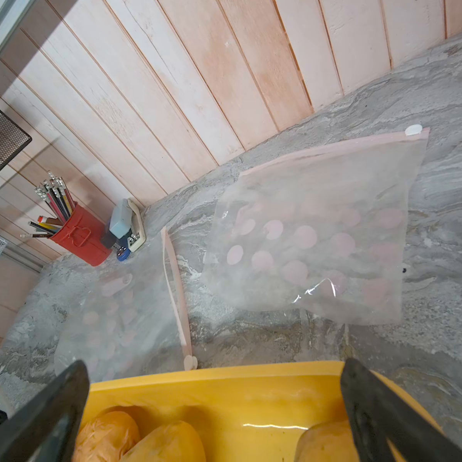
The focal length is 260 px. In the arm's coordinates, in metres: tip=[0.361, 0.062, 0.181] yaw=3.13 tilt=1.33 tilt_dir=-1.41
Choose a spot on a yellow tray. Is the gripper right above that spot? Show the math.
Yellow tray: at (250, 408)
Where the gripper would land: (318, 432)
Error right in the picture ≈ -0.073 m
Error up in the picture ≈ 0.032 m
Picture right, in the arm's axes = (cos(yaw), sin(yaw)) = (cos(3.13), sin(3.13)) = (-1.000, 0.012)
Picture up, in the arm's axes = (-sin(yaw), cos(yaw)) = (-0.012, -1.000)
Move = error right × picture right + error up × picture up = -0.073 × (-1.000, 0.012) + 0.032 × (-0.012, -1.000) = (0.073, -0.033) m
Target = tip + move = (0.361, 0.062) + (0.073, -0.033) = (0.434, 0.029) m
Distance to move = √(0.073² + (-0.033)²) = 0.080 m
Lined up (within 0.02 m)? 0.080 ≥ 0.02, so no
